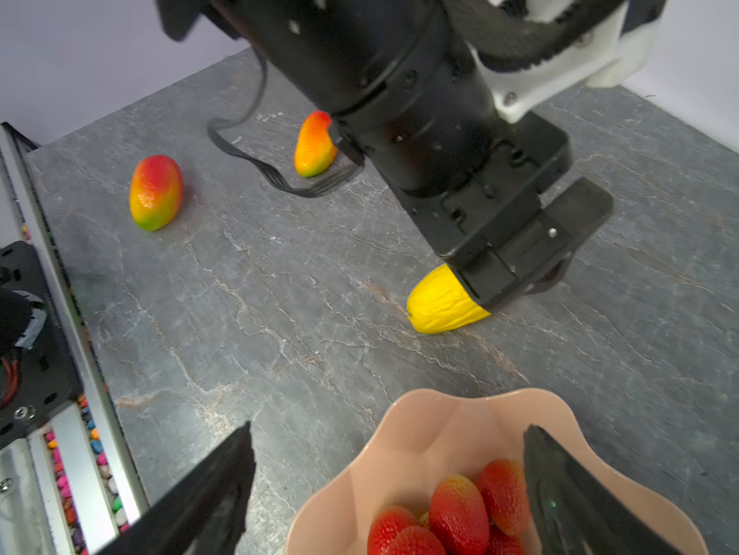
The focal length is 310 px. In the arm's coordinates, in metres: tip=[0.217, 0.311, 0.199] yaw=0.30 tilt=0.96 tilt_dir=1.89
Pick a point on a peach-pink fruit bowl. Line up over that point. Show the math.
Peach-pink fruit bowl: at (424, 433)
Going straight down, the gripper lands at: (389, 444)
Offset right in the picture ≈ 0.025 m
Offset up in the picture ≈ 0.007 m
Picture right, in the arm's axes = (cos(yaw), sin(yaw)) = (cos(0.30), sin(0.30)) = (0.955, 0.296)
Picture up, in the arm's axes = (-sin(yaw), cos(yaw)) = (-0.296, 0.955)
Move = offset right × picture right + offset up × picture up = 0.025 × (0.955, 0.296) + 0.007 × (-0.296, 0.955) = (0.022, 0.014) m
Target = tip + move = (0.217, 0.311) + (0.022, 0.014) = (0.239, 0.325) m
Distance to move = √(0.022² + 0.014²) = 0.026 m
Lined up before moving (within 0.02 m)? 0.026 ≥ 0.02, so no
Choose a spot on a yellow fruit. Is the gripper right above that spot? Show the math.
Yellow fruit: at (444, 303)
Going straight down, the gripper lands at: (389, 444)
Offset right in the picture ≈ 0.047 m
Offset up in the picture ≈ 0.099 m
Picture right, in the arm's axes = (cos(yaw), sin(yaw)) = (cos(0.30), sin(0.30)) = (0.955, 0.296)
Picture up, in the arm's axes = (-sin(yaw), cos(yaw)) = (-0.296, 0.955)
Move = offset right × picture right + offset up × picture up = 0.047 × (0.955, 0.296) + 0.099 × (-0.296, 0.955) = (0.016, 0.108) m
Target = tip + move = (0.217, 0.311) + (0.016, 0.108) = (0.233, 0.419) m
Distance to move = √(0.016² + 0.108²) = 0.109 m
Lined up (within 0.02 m)? 0.109 ≥ 0.02, so no
